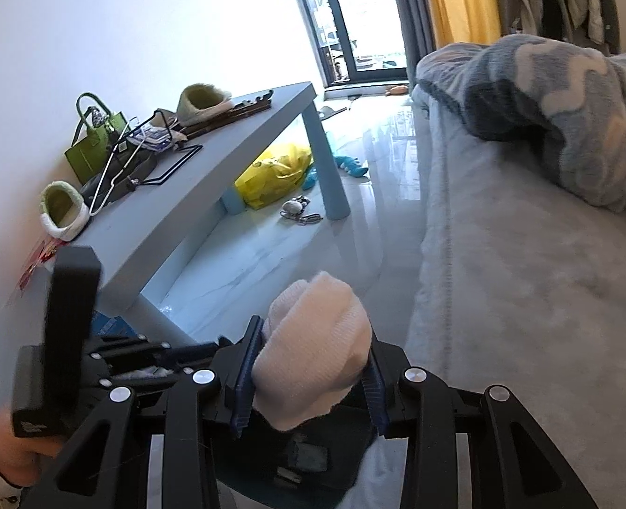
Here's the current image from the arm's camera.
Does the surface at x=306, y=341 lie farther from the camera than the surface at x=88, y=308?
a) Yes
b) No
b)
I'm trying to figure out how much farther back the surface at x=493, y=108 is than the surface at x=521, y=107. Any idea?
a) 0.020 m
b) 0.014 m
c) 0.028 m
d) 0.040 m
d)
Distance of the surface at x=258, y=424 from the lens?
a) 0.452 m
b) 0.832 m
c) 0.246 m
a)
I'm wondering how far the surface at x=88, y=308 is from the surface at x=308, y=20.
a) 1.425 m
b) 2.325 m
b)
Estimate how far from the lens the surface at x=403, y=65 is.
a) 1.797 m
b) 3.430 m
a)
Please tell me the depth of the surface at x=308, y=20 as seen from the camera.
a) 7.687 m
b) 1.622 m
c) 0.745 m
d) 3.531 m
b)
